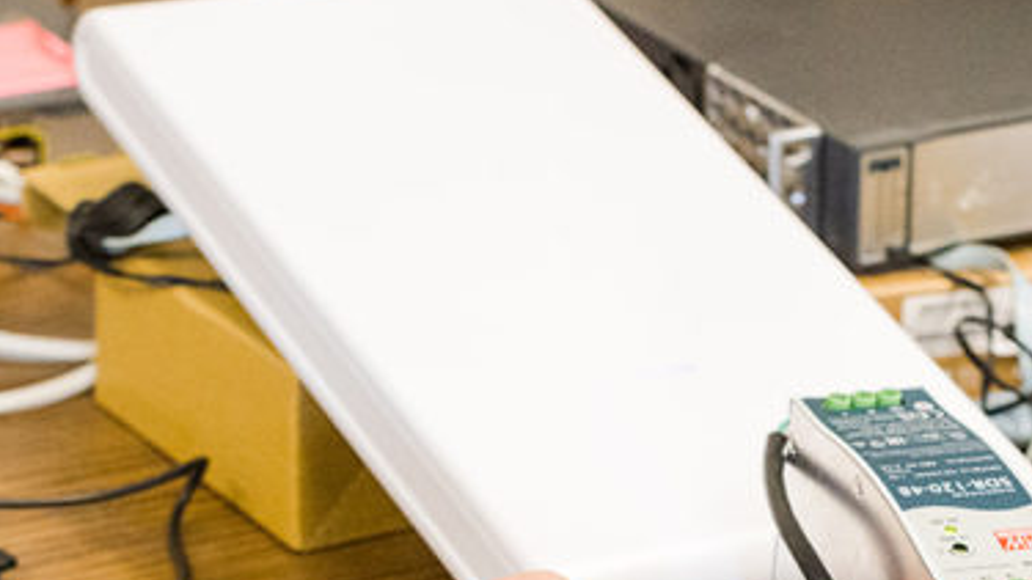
The spot at pixel (160, 430) sits deeper in the scene than the spot at pixel (843, 452), by 1 foot.
The range from the camera to the cardboard box seen at (216, 388) is 4 feet.
The depth of the spot at pixel (648, 155) is 4 feet.
The range from the camera to the spot at pixel (37, 443) is 5 feet.
